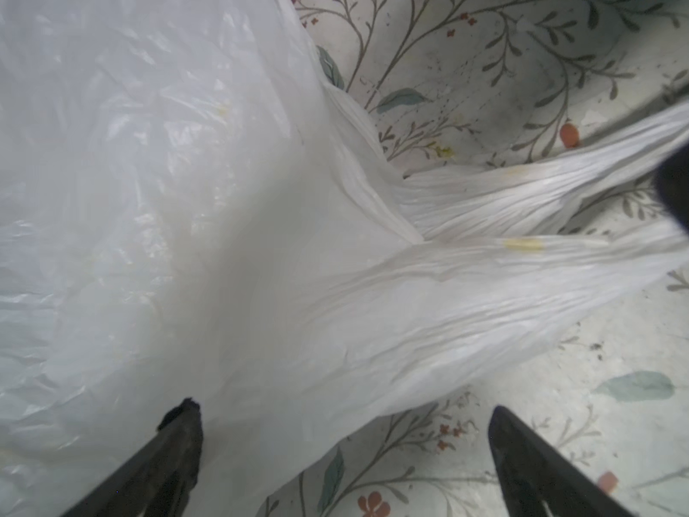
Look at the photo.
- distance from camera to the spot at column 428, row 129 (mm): 144
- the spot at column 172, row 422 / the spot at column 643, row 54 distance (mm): 220
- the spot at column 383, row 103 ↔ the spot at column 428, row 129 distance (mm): 28
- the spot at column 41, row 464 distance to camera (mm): 123
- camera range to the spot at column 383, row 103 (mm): 152
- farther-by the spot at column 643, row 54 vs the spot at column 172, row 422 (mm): 40
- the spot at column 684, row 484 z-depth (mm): 104
